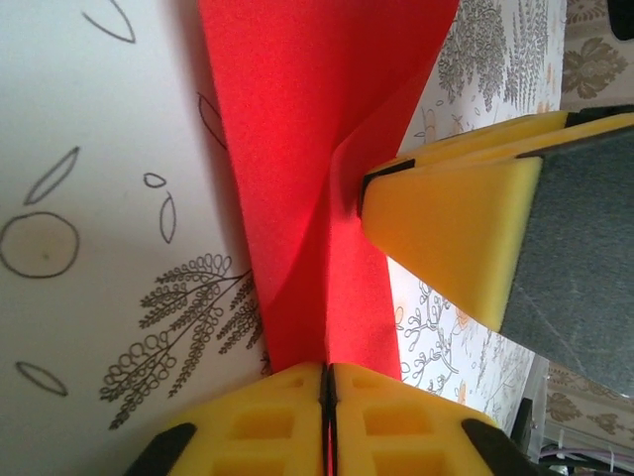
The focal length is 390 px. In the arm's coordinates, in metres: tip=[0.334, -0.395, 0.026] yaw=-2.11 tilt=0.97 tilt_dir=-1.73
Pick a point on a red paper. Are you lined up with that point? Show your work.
Red paper: pixel (320, 79)
Where the gripper would land if it went straight down: (303, 371)
Offset right in the picture ≈ 0.005 m
Offset up in the picture ≈ 0.071 m
Picture right, in the arm's axes = (cos(yaw), sin(yaw)) = (cos(-2.11), sin(-2.11)) = (-0.513, -0.858)
Picture up, in the arm's axes = (-sin(yaw), cos(yaw)) = (0.858, -0.513)
Move = offset right * picture right + offset up * picture up = 0.005 * (-0.513, -0.858) + 0.071 * (0.858, -0.513) = (0.058, -0.041) m
Goal = tip + move = (0.334, -0.395) + (0.058, -0.041) = (0.392, -0.436) m
Length of the move = sqrt(0.058^2 + (-0.041)^2) = 0.071 m
Lined up (within 0.02 m)? 0.071 >= 0.02, so no
